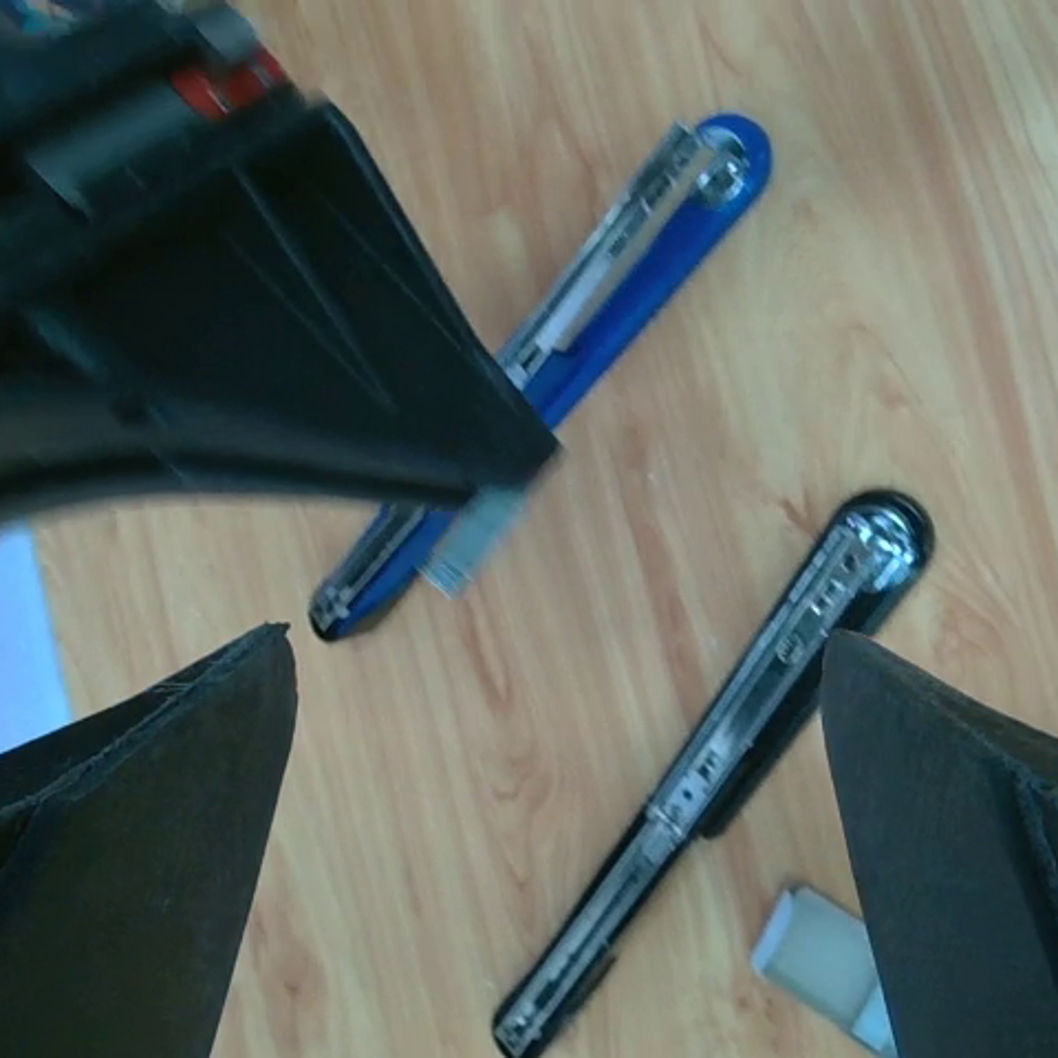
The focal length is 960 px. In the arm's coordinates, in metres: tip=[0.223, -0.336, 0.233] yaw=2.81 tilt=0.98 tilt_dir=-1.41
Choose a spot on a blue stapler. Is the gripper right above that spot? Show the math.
Blue stapler: pixel (702, 177)
Where the gripper would land: (908, 557)
Offset right in the image ≈ -0.074 m
Offset up in the image ≈ 0.133 m
Image right, in the arm's axes = (cos(yaw), sin(yaw)) = (cos(2.81), sin(2.81)) = (-0.946, 0.326)
Image up, in the arm's axes = (-sin(yaw), cos(yaw)) = (-0.326, -0.946)
Move = offset right × image right + offset up × image up = -0.074 × (-0.946, 0.326) + 0.133 × (-0.326, -0.946) = (0.027, -0.150) m
Target = tip + move = (0.223, -0.336) + (0.027, -0.150) = (0.250, -0.486) m
Distance to move = √(0.027² + (-0.150)²) = 0.152 m
Lined up (within 0.02 m)? 0.152 ≥ 0.02, so no
